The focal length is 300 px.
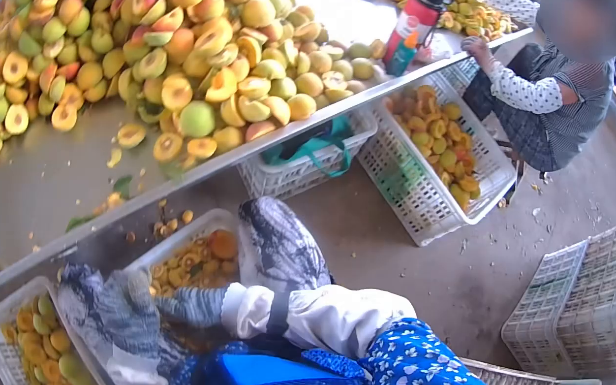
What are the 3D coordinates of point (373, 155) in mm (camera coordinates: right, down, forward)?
(228, -127, 1041)

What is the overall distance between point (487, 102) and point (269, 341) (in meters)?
1.040

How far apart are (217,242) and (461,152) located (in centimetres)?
87.4

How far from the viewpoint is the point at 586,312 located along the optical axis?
57.6 cm

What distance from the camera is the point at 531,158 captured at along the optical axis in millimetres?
904

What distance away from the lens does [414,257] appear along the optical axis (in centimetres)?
100.4

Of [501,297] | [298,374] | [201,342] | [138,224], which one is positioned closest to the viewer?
[298,374]

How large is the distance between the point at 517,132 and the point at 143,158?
45.77 inches

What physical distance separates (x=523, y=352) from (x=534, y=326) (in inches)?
5.91

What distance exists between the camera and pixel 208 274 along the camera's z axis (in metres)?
0.636

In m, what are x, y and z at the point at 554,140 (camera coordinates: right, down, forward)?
(0.878, -0.152, 0.804)

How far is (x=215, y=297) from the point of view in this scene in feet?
1.217

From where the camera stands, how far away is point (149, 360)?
30.7cm

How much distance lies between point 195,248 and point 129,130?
0.999ft

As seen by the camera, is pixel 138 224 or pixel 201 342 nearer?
pixel 201 342

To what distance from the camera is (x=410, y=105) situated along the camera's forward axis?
981mm

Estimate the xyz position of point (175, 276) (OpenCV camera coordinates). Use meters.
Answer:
(-0.299, 0.197, 0.624)

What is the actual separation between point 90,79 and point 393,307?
0.725 metres

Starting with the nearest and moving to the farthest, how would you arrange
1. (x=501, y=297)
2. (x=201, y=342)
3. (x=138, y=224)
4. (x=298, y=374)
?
1. (x=298, y=374)
2. (x=201, y=342)
3. (x=138, y=224)
4. (x=501, y=297)

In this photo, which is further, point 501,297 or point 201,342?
point 501,297

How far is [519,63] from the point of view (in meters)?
1.123

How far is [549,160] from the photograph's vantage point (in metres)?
0.848
